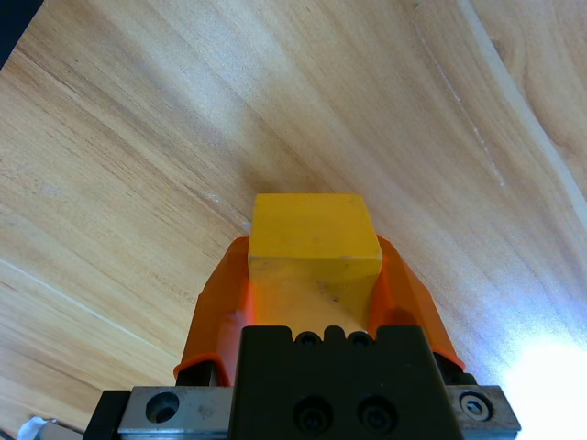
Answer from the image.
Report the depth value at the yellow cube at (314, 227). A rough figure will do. approximately 12 cm
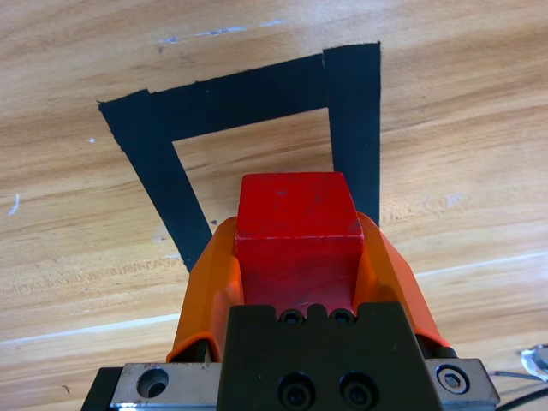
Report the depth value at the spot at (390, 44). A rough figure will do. approximately 11 cm
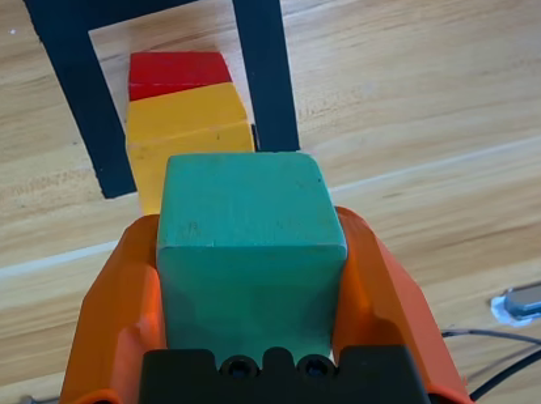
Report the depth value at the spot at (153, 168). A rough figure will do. approximately 16 cm
